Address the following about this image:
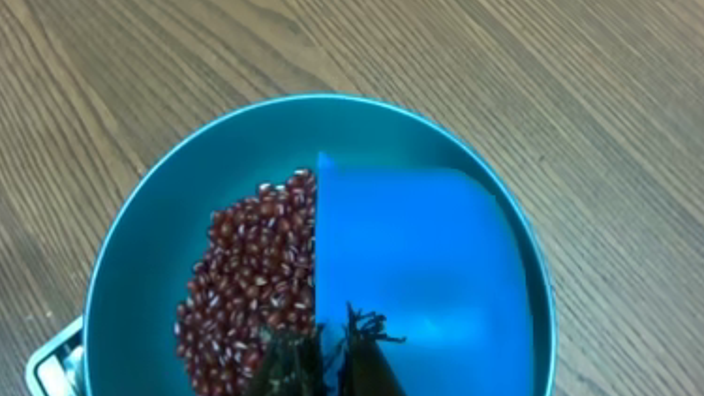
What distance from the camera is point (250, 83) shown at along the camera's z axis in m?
0.345

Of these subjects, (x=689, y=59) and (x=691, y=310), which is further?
(x=689, y=59)

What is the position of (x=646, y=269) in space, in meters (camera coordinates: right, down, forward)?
(0.150, 0.036, 0.316)

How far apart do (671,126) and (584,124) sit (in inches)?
1.81

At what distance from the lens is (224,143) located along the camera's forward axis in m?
0.245

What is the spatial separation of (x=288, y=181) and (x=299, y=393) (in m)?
0.209

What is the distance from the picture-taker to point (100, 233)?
0.332 meters

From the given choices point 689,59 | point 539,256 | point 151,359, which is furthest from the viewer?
point 689,59

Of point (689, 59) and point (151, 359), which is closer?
point (151, 359)

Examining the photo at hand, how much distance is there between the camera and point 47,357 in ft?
1.004

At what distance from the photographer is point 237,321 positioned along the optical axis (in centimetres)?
26.7

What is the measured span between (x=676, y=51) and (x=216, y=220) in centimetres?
26.8

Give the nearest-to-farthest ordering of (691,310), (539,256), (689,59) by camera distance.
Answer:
1. (539,256)
2. (691,310)
3. (689,59)

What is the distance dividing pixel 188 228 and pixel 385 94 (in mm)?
137

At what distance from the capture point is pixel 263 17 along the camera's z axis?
1.160 ft

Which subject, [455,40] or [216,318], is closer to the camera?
[216,318]

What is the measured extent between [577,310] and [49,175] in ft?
0.961

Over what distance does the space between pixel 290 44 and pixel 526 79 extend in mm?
137

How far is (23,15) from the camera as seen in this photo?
1.184ft

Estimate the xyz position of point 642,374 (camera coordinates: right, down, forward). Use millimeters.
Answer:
(141, 85, 307)

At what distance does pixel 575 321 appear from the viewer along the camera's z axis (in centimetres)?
31.3

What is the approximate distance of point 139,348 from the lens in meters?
0.247

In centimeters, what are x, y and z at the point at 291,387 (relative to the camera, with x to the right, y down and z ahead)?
(-0.7, 2.2, 7.4)
